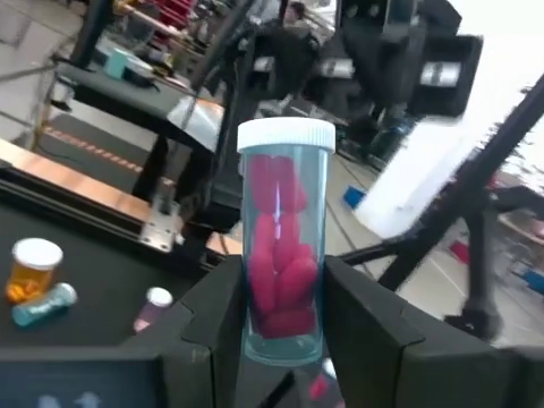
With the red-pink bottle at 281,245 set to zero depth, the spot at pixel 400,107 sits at 18.3cm.
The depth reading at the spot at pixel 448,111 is 27.6cm.
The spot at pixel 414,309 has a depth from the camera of 7.3cm.
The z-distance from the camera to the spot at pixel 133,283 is 52.5cm.
